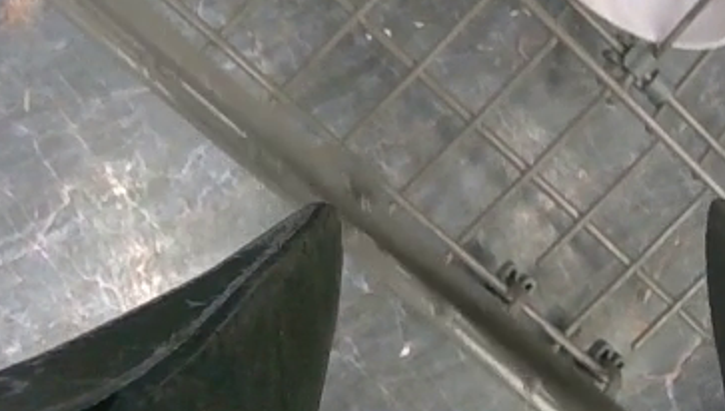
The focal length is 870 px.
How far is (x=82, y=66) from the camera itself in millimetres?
346

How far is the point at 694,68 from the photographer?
1.204 feet

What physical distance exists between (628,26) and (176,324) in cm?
26.6

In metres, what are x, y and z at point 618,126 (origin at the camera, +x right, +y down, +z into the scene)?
(0.113, -0.034, 0.369)

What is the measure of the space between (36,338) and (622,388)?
23.9 centimetres

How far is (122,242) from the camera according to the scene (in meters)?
0.35

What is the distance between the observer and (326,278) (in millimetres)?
141

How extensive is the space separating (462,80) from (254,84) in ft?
0.28

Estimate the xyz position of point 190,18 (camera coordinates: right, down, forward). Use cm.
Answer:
(-6.4, -7.3, 34.4)

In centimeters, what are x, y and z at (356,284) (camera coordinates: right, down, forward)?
(-0.1, 3.1, 36.6)

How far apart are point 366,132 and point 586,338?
13.3cm

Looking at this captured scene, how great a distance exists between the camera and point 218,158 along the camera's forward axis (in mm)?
355

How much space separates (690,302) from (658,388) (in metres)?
0.04

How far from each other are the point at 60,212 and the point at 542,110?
0.632 feet

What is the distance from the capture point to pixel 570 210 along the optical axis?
37.1cm

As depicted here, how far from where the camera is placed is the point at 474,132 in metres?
0.36

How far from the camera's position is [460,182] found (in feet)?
1.20

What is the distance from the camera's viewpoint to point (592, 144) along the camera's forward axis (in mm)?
368
